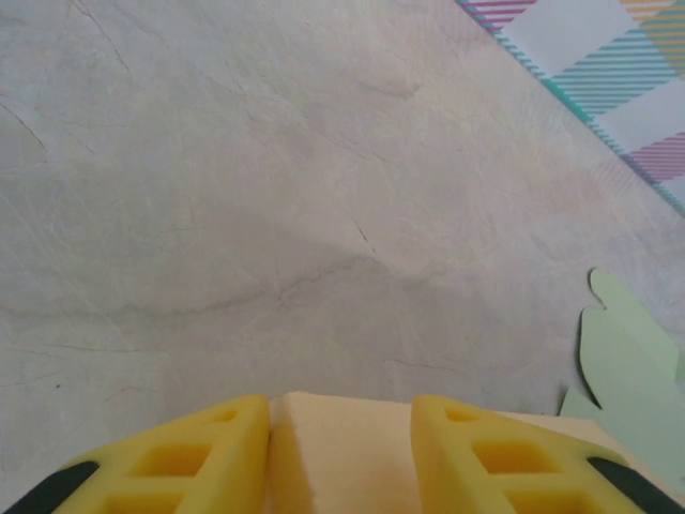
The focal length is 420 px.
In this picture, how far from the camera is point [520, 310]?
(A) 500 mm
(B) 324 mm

(B)

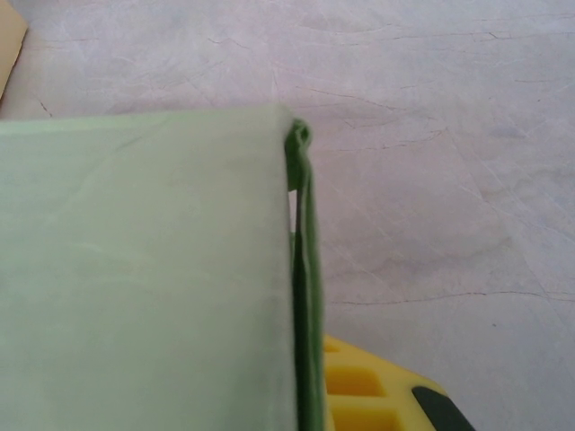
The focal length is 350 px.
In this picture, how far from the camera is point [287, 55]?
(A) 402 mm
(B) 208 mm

(B)

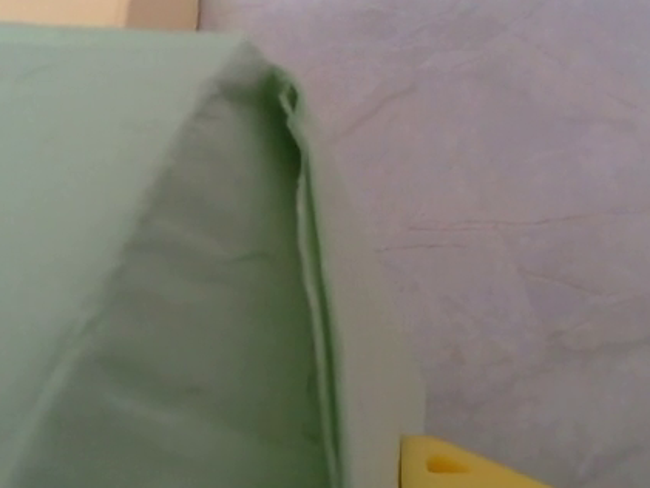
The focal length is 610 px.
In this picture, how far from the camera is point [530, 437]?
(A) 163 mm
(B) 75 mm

(A)

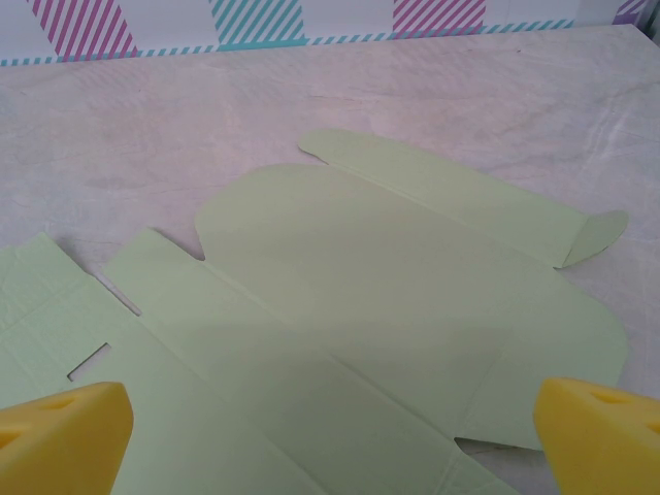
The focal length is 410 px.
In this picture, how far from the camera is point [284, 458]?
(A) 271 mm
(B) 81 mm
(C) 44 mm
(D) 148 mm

(D)

